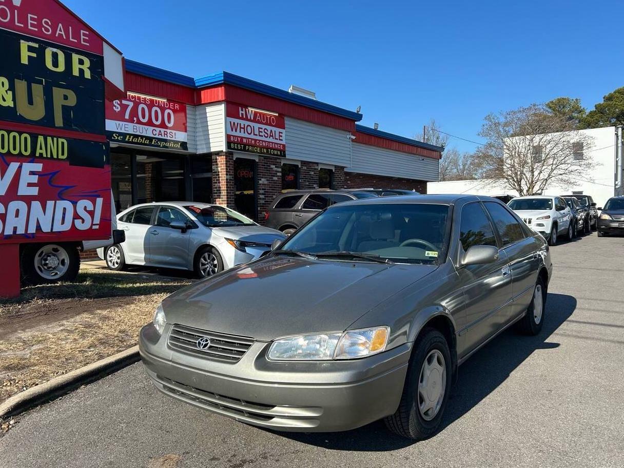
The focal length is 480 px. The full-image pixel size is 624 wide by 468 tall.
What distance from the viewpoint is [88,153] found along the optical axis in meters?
7.40

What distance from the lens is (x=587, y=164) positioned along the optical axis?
37.9m

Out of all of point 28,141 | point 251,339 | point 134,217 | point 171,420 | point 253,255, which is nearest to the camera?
point 251,339

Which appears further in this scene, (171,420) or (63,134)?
(63,134)

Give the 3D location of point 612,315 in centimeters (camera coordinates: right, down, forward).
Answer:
(381, 103, 612)

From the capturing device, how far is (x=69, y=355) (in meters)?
4.52

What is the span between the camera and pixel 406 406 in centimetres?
282

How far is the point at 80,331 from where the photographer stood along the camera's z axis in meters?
5.24

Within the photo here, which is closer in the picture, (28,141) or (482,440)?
(482,440)

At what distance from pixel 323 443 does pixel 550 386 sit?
2042mm

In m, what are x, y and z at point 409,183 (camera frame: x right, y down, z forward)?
(5.10, -2.65, 25.33)

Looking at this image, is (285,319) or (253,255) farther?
(253,255)

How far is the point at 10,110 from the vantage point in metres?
6.45

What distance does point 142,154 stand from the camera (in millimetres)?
12789

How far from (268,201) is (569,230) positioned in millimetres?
10785

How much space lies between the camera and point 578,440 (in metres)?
3.02

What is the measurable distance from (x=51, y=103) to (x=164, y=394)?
5.54m

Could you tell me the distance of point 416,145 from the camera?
2464 centimetres

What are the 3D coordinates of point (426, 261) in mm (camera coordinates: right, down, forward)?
(841, 202, 3559)

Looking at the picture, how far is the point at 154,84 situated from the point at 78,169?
18.1 feet

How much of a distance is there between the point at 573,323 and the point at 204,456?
4.78 m

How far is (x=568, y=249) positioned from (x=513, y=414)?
12.6 metres

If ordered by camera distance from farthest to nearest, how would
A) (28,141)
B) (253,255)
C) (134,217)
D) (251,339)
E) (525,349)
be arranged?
(134,217) > (253,255) > (28,141) > (525,349) > (251,339)
